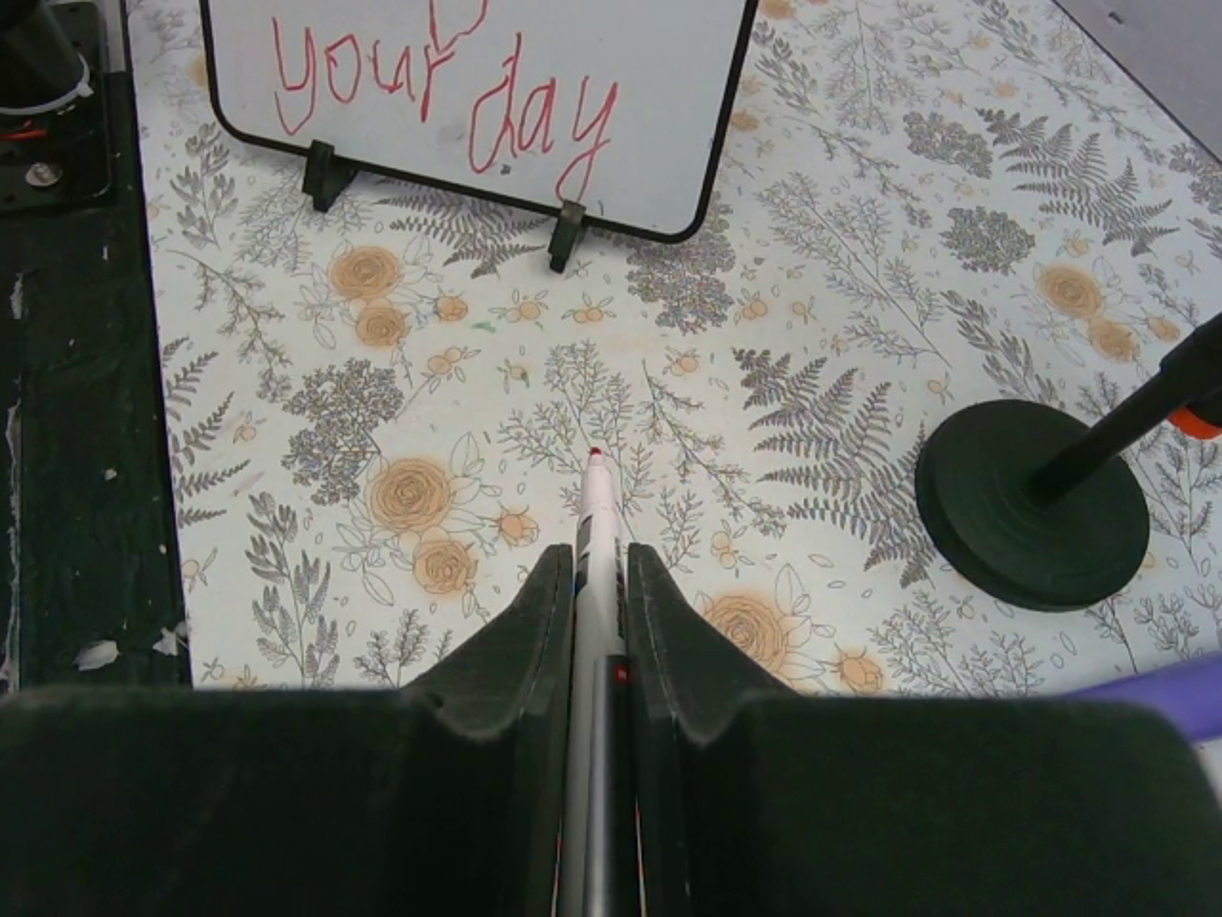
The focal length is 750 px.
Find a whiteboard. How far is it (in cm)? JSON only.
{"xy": [527, 104], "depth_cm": 41.2}
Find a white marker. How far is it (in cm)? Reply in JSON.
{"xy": [600, 574], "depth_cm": 14.1}
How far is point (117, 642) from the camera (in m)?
0.327
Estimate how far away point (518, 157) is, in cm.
42.2
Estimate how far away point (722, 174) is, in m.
0.486
